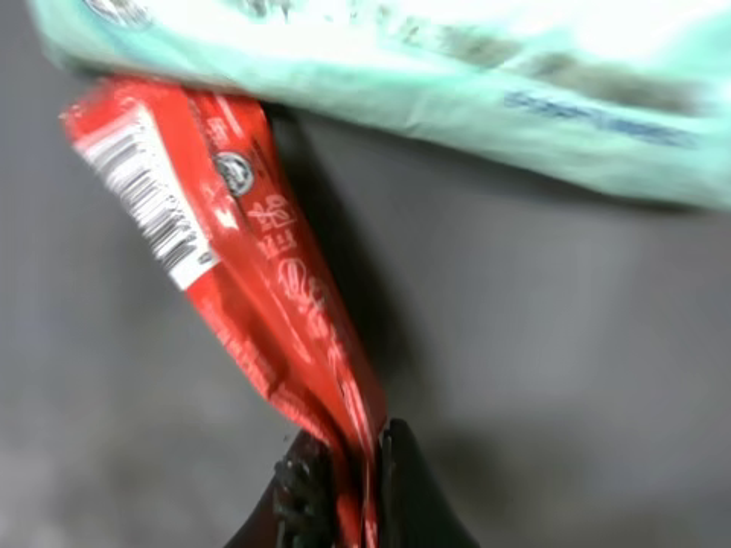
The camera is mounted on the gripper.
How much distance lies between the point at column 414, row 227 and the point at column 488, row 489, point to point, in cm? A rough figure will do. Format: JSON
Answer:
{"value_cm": 6}
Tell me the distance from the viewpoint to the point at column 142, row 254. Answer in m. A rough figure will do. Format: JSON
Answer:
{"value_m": 0.11}
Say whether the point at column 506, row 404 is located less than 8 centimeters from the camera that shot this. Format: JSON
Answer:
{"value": false}
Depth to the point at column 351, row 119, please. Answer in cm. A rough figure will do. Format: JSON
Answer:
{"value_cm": 7}
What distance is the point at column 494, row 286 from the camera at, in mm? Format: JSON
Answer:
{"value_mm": 97}
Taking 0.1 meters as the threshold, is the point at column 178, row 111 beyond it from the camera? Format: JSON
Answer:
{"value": false}
